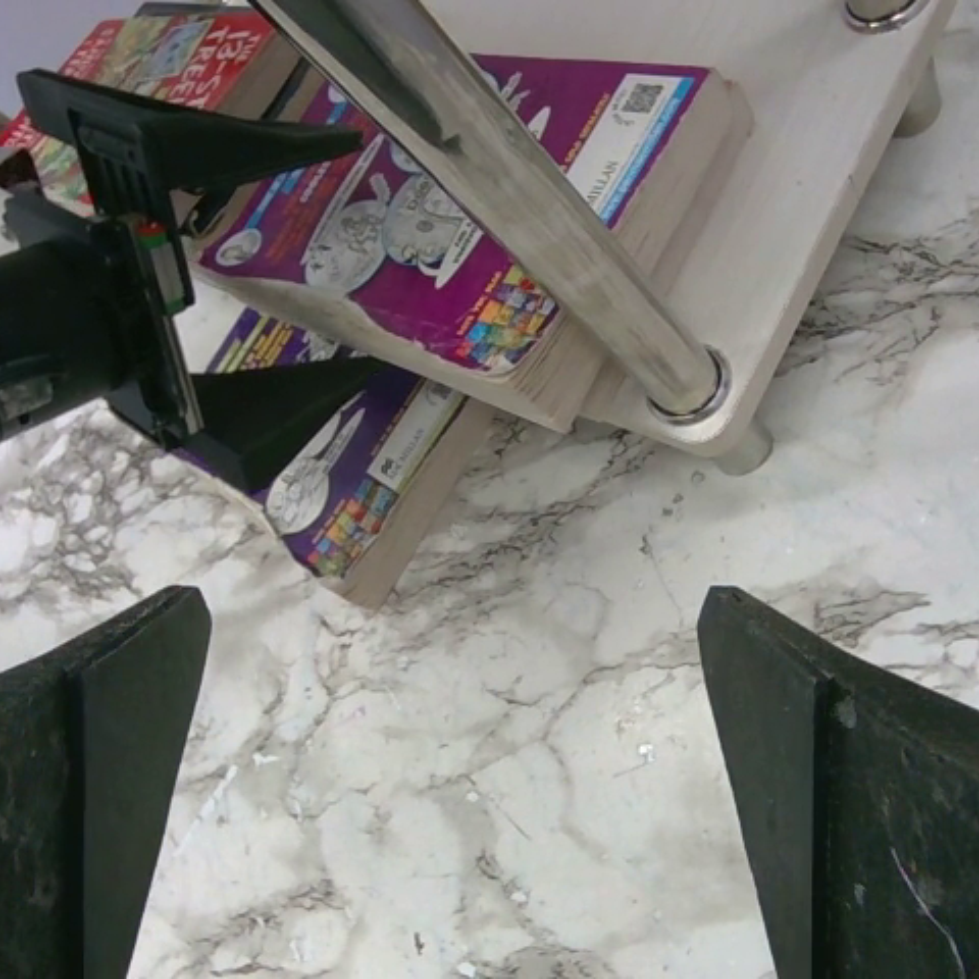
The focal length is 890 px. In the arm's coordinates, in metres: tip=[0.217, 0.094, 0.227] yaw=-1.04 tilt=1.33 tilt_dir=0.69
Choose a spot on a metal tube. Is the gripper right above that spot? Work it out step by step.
Metal tube: pixel (376, 41)
Spot straight below the gripper: (796, 742)
Gap right in the picture ≈ 0.003 m
Gap up in the picture ≈ 0.105 m
Picture right, in the arm's axes = (cos(yaw), sin(yaw)) = (cos(-1.04), sin(-1.04)) = (0.506, -0.862)
Picture up, in the arm's axes = (-sin(yaw), cos(yaw)) = (0.862, 0.506)
Move = gap right × picture right + gap up × picture up = 0.003 × (0.506, -0.862) + 0.105 × (0.862, 0.506) = (0.092, 0.051) m
New position = tip + move = (0.217, 0.094) + (0.092, 0.051) = (0.309, 0.145) m
Length of the move = √(0.092² + 0.051²) = 0.105 m
Lined up (within 0.02 m)? 0.105 ≥ 0.02, so no
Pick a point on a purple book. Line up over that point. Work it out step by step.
Purple book: pixel (351, 225)
Spot straight below the gripper: (796, 742)
Gap right in the picture ≈ -0.113 m
Gap up in the picture ≈ 0.199 m
Picture right, in the arm's axes = (cos(yaw), sin(yaw)) = (cos(-1.04), sin(-1.04)) = (0.506, -0.862)
Picture up, in the arm's axes = (-sin(yaw), cos(yaw)) = (0.862, 0.506)
Move = gap right × picture right + gap up × picture up = -0.113 × (0.506, -0.862) + 0.199 × (0.862, 0.506) = (0.114, 0.198) m
New position = tip + move = (0.217, 0.094) + (0.114, 0.198) = (0.331, 0.292) m
Length of the move = √(0.114² + 0.198²) = 0.228 m
Already lined up (within 0.02 m)? 0.228 ≥ 0.02, so no
